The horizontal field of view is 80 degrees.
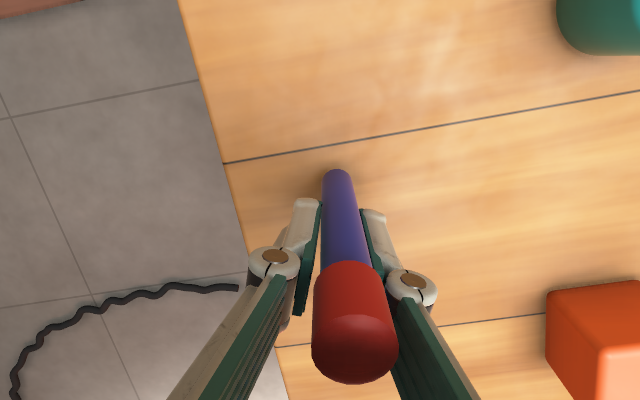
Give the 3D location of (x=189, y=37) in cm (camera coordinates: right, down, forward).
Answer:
(-7.1, -8.8, 20.7)

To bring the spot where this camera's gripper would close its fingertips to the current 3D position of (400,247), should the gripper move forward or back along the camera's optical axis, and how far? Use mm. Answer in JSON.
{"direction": "forward", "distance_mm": 76}

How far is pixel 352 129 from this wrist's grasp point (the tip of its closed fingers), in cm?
7.9

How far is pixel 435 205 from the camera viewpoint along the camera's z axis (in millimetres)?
236

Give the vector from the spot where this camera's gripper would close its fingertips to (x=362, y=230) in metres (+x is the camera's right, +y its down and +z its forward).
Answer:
(0.010, -0.007, -0.020)

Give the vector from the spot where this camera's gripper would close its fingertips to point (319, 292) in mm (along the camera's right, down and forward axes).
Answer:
(-7, 7, -63)

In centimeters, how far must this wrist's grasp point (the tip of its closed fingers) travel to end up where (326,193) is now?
2.8

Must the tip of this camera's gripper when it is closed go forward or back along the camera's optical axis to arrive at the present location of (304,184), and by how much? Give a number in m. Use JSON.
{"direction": "forward", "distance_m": 0.063}

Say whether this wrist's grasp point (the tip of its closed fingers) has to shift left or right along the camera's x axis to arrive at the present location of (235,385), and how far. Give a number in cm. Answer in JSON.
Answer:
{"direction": "left", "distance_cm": 2.5}

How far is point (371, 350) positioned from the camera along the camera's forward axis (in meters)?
0.093

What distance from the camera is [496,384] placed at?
0.283m

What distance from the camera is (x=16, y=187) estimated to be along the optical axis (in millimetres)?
1160

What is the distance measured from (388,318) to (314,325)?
19mm

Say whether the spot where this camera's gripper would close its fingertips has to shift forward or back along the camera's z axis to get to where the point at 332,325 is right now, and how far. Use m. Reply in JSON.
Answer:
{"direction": "back", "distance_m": 0.079}

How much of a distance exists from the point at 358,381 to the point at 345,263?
32 millimetres

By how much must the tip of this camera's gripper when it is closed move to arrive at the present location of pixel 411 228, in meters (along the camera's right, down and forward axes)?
(0.051, -0.001, 0.071)

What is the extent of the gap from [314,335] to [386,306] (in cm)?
2.1

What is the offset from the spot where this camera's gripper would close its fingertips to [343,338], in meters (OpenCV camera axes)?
(-0.002, 0.014, -0.080)

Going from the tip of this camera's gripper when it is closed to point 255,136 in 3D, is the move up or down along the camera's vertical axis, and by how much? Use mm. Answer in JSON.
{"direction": "up", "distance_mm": 56}

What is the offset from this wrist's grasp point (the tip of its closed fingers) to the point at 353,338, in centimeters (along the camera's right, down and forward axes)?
(0.1, 1.4, -8.0)
